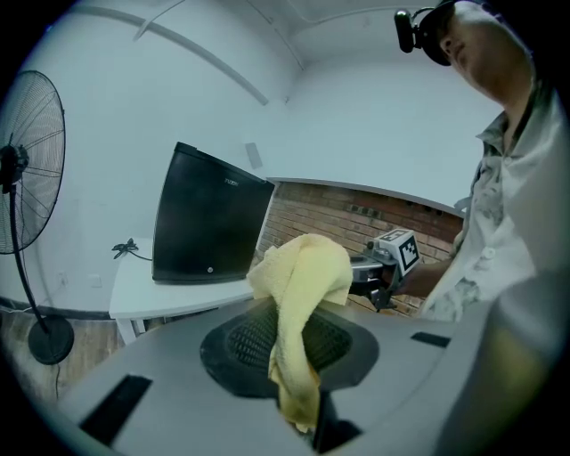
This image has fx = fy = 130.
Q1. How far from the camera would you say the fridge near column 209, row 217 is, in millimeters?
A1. 427 millimeters.

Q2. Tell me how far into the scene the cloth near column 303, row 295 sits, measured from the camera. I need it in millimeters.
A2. 87 millimeters.

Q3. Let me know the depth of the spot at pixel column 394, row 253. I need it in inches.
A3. 7.6 inches.

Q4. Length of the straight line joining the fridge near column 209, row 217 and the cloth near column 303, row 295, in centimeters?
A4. 44.2 centimeters.

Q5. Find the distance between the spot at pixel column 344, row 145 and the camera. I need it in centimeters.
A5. 76.6 centimeters.

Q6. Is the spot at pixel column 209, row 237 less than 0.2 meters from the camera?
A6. Nope.

